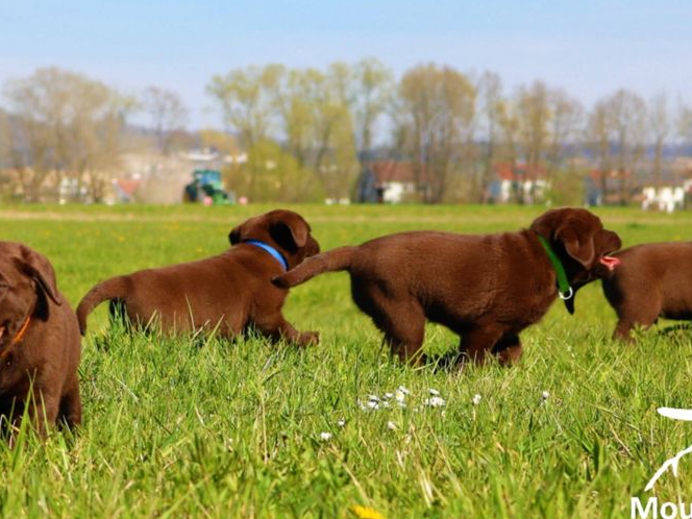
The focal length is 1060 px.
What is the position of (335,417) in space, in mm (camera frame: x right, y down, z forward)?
(-39, 572, 3864)

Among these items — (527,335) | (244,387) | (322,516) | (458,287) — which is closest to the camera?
(322,516)

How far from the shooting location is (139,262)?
16.3 metres

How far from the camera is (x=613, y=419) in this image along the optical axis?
3.84 meters

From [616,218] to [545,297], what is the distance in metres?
40.5

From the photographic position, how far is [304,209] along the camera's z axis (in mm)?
45744

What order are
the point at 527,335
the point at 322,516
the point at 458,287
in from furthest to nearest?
the point at 527,335 → the point at 458,287 → the point at 322,516

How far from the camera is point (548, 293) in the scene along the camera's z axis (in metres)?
5.90

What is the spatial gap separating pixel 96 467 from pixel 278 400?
96 cm

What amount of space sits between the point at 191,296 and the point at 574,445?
334 centimetres

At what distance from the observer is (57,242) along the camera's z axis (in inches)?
798

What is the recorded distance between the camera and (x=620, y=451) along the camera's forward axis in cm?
343

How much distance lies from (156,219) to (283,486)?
34315 millimetres

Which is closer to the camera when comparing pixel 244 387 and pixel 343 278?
pixel 244 387

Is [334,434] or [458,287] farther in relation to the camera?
[458,287]

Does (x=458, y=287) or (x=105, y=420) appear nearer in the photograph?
(x=105, y=420)

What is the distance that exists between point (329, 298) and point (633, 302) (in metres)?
5.90

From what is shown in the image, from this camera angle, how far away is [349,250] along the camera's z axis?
599 centimetres

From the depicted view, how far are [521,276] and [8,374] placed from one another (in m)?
3.07

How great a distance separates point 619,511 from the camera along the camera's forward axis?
276 centimetres

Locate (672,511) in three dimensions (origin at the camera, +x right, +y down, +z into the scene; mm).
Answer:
(880, 678, 2847)

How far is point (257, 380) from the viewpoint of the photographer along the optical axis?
173 inches

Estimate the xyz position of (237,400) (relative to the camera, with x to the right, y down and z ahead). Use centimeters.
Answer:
(-42, 55, 414)
